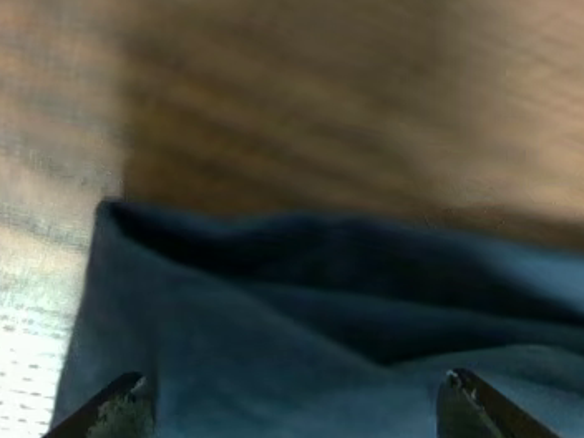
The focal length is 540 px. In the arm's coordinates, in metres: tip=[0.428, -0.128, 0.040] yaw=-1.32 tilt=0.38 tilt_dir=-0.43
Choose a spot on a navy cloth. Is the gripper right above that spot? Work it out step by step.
Navy cloth: pixel (296, 319)
Going straight down, the gripper lands at: (251, 311)
Offset right in the image: about 0.013 m
Offset up in the image: about -0.003 m
Image right, in the arm's axes = (cos(yaw), sin(yaw)) = (cos(-1.32), sin(-1.32)) = (0.248, -0.969)
Image up, in the arm's axes = (-sin(yaw), cos(yaw)) = (0.969, 0.248)
Move = offset right * image right + offset up * image up = 0.013 * (0.248, -0.969) + (-0.003) * (0.969, 0.248) = (0.000, -0.013) m
New position = tip + move = (0.428, -0.128) + (0.000, -0.013) = (0.428, -0.141) m
Length of the move = sqrt(0.000^2 + (-0.013)^2) = 0.013 m
Lined up (within 0.02 m)? 0.013 < 0.02, so yes
